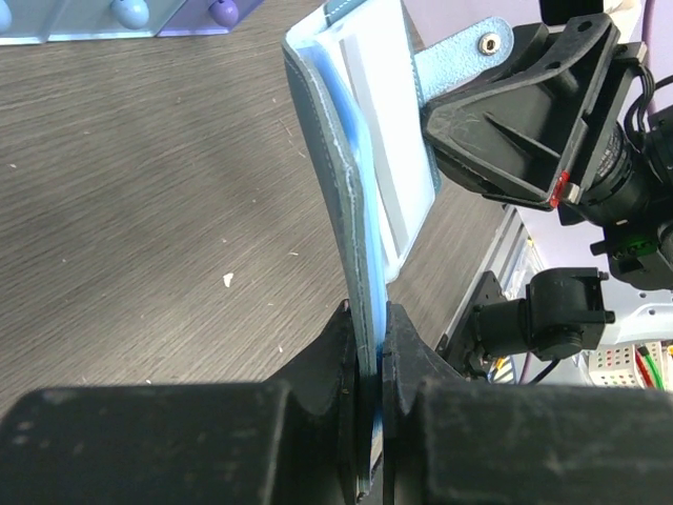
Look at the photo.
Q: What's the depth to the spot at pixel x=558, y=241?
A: around 75 cm
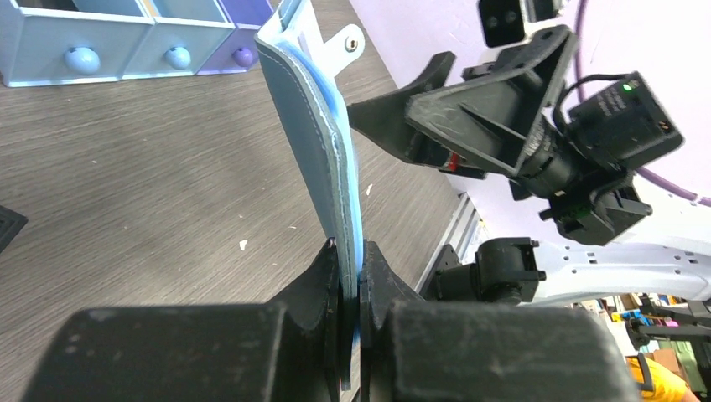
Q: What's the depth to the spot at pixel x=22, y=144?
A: around 23 cm
